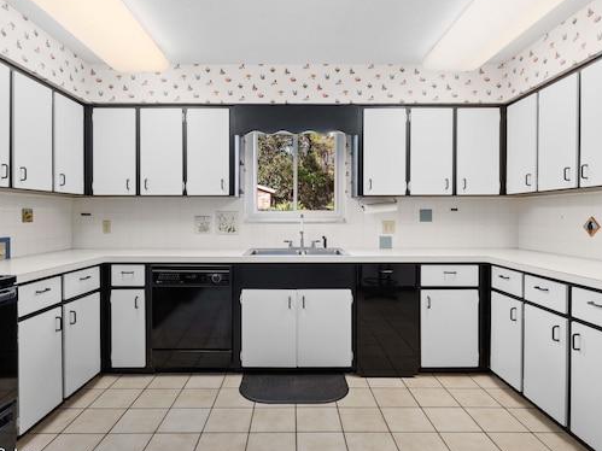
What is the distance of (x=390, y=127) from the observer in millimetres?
3215

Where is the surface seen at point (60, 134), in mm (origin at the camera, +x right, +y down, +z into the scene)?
(-1768, -671, 2783)

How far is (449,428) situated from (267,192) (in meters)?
2.32

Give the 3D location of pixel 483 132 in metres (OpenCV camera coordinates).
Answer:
(1.50, -0.77, 3.25)

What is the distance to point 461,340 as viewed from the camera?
9.66 ft

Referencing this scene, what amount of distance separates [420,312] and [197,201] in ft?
6.81

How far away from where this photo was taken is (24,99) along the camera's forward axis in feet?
7.80

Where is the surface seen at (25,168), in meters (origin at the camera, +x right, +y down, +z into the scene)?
(-1.75, -0.36, 2.40)

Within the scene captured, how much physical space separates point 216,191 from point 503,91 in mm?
2567

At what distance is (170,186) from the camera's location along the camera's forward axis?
3144 mm

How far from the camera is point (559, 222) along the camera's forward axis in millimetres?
3031

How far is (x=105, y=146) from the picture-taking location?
3.13 metres

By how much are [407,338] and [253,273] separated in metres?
1.24

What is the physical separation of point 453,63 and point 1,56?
2929 millimetres

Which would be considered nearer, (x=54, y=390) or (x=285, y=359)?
(x=54, y=390)

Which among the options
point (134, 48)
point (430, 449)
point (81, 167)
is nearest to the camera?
point (430, 449)

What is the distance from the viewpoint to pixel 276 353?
2898mm

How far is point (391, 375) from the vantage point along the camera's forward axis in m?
2.93

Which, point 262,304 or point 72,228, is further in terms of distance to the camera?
point 72,228

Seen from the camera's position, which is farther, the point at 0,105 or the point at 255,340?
the point at 255,340

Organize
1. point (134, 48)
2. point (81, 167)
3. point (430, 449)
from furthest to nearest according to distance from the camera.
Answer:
point (81, 167) → point (134, 48) → point (430, 449)

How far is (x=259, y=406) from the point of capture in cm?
245

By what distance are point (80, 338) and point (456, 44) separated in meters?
3.15
